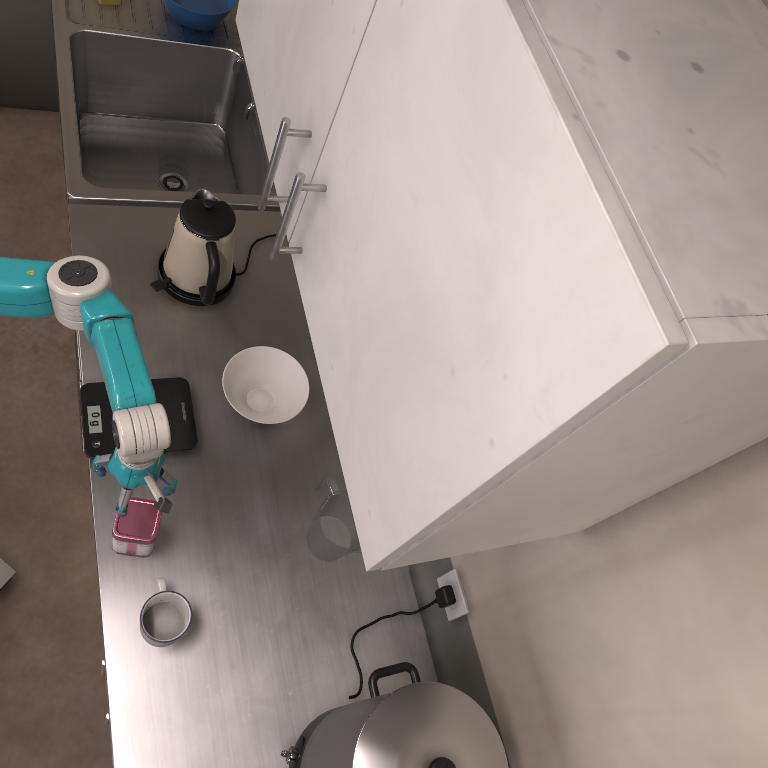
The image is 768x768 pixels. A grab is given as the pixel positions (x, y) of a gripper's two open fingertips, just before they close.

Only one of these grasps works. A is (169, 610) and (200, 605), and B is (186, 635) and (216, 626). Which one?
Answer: A

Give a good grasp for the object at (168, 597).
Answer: [[139, 604], [191, 602]]

